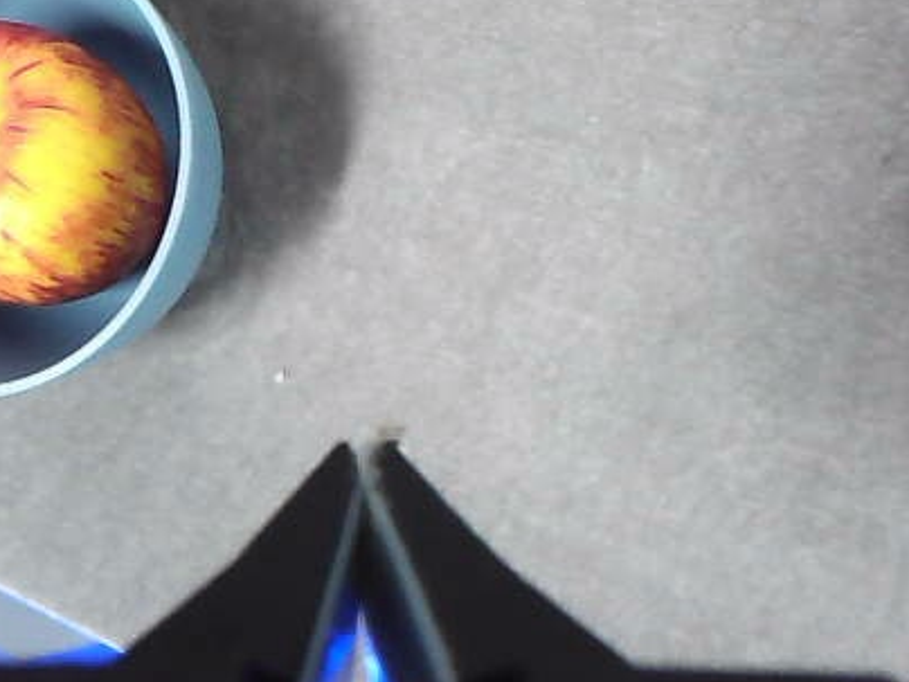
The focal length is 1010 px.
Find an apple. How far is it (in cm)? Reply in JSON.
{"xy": [14, 156], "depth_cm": 24.9}
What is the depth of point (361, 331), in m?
0.286
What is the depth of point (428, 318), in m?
0.280
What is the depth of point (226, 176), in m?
0.304
